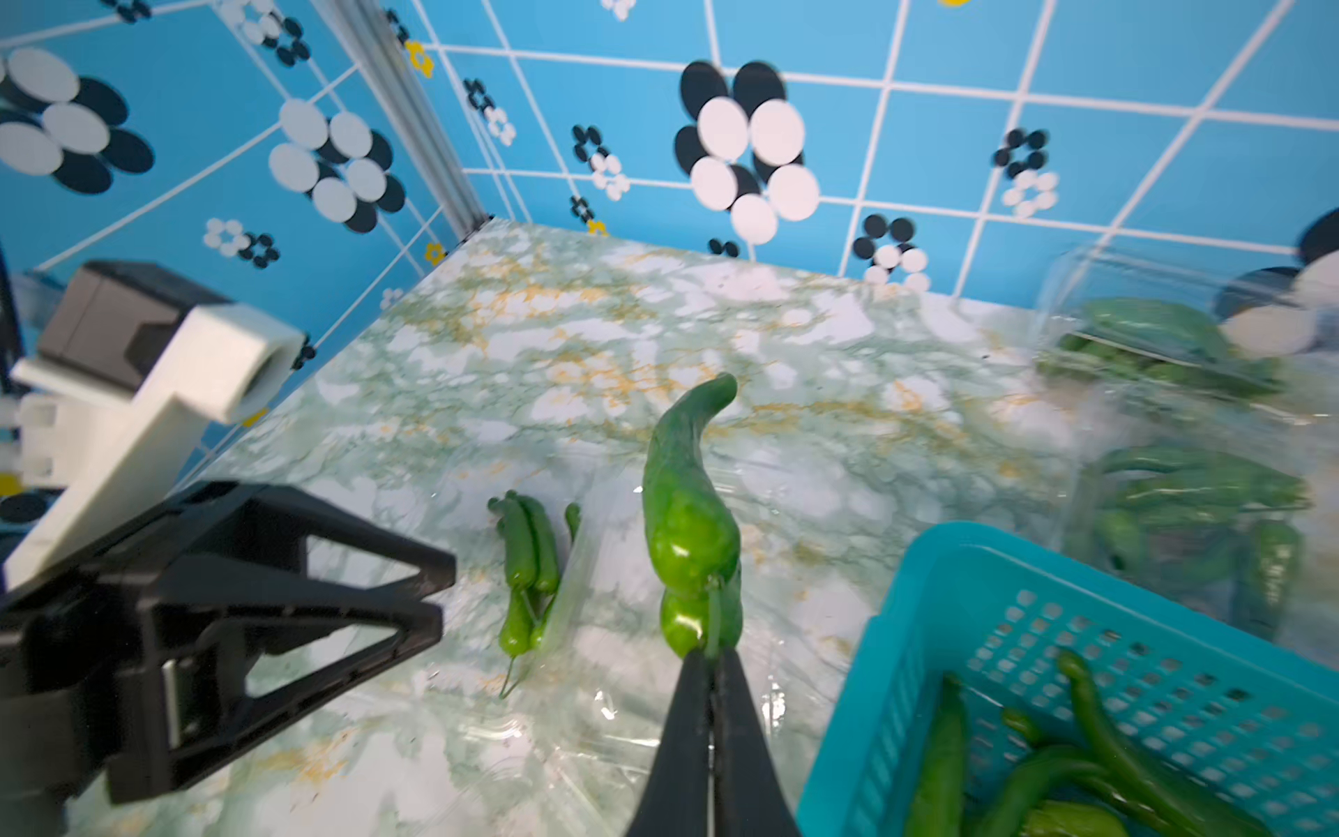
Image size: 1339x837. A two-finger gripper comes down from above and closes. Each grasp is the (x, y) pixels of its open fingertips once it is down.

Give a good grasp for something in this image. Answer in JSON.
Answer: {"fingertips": [[502, 568], [569, 538]]}

